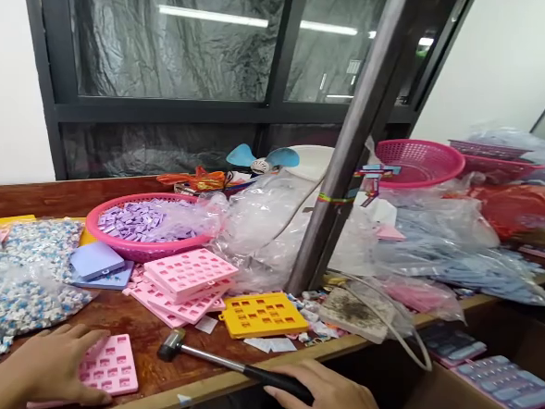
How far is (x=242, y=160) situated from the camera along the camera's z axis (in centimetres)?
104.0

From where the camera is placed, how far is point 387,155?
1.654 metres

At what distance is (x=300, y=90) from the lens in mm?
1358

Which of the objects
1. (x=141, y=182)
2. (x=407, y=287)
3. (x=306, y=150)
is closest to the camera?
(x=407, y=287)

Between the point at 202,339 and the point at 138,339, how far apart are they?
10.7 centimetres

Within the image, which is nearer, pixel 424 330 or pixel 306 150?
pixel 424 330

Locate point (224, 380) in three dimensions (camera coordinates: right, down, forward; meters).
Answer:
(-0.064, 0.324, 0.407)

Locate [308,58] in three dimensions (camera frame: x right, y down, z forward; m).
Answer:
(0.123, -0.756, 1.296)

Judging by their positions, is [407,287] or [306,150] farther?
[306,150]

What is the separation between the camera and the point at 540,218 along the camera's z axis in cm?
144.8

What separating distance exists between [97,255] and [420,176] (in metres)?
1.355

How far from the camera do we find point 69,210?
2.484ft

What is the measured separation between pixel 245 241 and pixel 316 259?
13.4cm

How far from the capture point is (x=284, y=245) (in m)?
0.579

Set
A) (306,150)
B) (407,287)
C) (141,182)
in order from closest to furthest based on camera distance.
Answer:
(407,287) < (141,182) < (306,150)

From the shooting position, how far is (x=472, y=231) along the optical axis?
1.148m

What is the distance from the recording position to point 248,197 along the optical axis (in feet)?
2.272

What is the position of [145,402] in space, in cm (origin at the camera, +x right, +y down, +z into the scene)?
(-15.2, 33.6, 33.6)

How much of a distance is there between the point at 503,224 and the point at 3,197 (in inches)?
63.60

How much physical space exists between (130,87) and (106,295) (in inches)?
32.73

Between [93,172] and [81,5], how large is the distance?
662 mm

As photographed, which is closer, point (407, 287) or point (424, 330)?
point (407, 287)

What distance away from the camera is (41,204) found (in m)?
0.707
